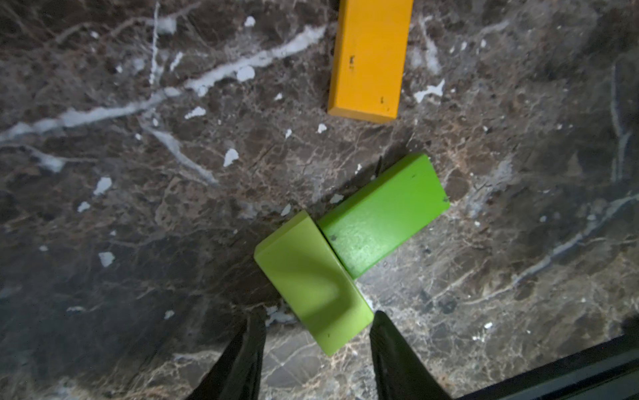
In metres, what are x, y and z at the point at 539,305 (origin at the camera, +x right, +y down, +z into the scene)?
(0.150, 0.069, 0.148)

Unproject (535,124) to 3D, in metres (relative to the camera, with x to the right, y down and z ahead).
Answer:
(0.131, -0.038, 0.132)

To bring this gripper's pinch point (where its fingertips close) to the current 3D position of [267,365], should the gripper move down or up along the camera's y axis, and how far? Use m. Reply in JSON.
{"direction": "down", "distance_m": 0.035}

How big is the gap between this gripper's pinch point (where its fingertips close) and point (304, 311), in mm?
10

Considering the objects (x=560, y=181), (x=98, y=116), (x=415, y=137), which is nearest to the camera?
(x=98, y=116)

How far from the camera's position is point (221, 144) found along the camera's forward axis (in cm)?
10.3

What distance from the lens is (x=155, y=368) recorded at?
109 mm

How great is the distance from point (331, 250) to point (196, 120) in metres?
0.082

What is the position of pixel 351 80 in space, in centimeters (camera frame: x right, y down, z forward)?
(1.6, -4.5, 9.5)

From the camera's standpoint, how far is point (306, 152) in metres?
0.110

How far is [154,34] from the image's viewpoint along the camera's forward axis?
94 mm

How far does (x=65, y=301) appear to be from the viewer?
0.099 meters

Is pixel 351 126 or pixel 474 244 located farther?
pixel 474 244

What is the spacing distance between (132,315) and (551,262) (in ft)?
0.799

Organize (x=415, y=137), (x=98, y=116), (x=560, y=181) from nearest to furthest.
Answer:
(x=98, y=116), (x=415, y=137), (x=560, y=181)

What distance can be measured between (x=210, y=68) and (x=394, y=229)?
0.354 feet

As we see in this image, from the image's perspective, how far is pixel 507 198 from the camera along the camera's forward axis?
0.134 meters

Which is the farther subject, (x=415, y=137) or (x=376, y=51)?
(x=415, y=137)

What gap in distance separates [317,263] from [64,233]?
0.110 metres

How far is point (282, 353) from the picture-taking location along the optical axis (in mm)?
120

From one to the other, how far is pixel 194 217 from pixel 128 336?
61 millimetres

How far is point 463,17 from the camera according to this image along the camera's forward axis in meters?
0.116

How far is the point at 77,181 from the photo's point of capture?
0.095 m

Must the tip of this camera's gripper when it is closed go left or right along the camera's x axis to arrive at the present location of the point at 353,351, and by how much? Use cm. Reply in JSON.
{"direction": "right", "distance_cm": 2.2}

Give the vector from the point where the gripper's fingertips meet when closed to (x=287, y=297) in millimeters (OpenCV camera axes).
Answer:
(-12, -7, 6)

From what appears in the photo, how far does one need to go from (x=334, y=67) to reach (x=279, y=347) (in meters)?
0.133
